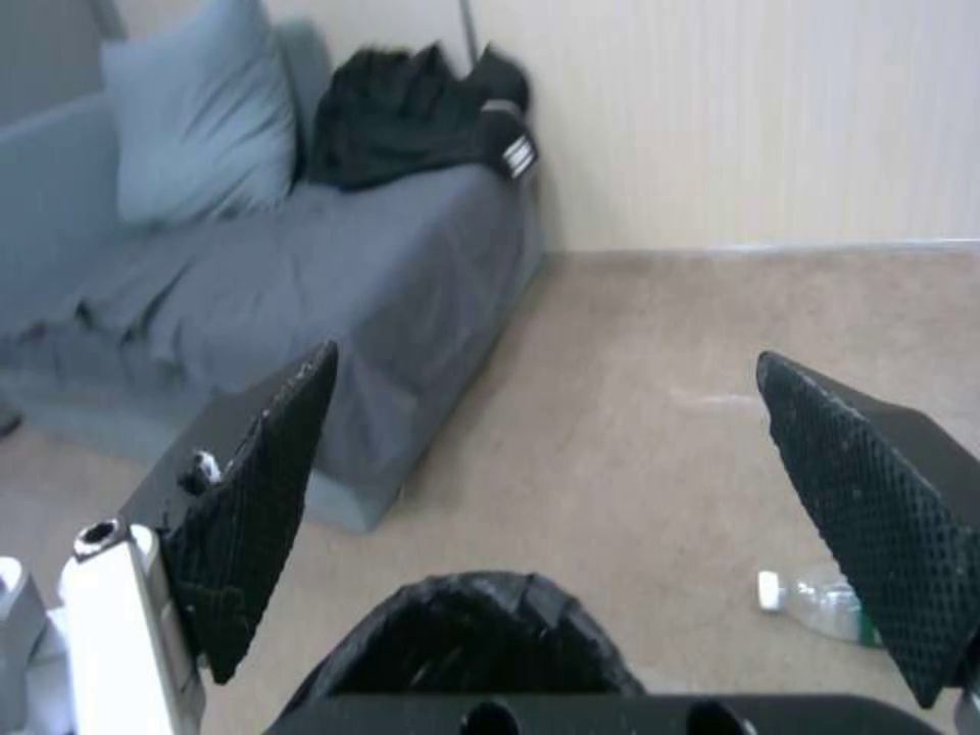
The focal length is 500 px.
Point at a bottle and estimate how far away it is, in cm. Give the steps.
Pixel: (813, 601)
Endpoints: (813, 630), (830, 575)
Apparent size = sqrt((830 - 813)^2 + (630 - 575)^2) = 58 px
True size ≈ 5.9 cm
Depth = focal length * true size / apparent size = 500 * 5.9 / 58 = 50.9 cm
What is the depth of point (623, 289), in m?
1.09
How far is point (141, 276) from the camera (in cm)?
102.0
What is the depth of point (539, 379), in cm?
95.5
